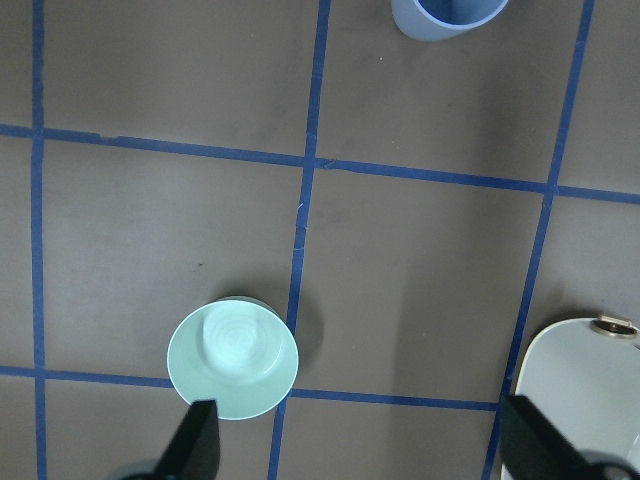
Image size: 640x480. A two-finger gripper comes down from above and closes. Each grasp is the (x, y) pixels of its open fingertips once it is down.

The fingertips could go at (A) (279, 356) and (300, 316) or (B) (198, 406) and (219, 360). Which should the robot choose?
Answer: B

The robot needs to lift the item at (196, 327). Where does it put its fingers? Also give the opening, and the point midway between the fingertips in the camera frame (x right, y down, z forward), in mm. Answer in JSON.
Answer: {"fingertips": [[272, 356], [305, 364]], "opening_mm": 35, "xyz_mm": [-33, 121, 467]}

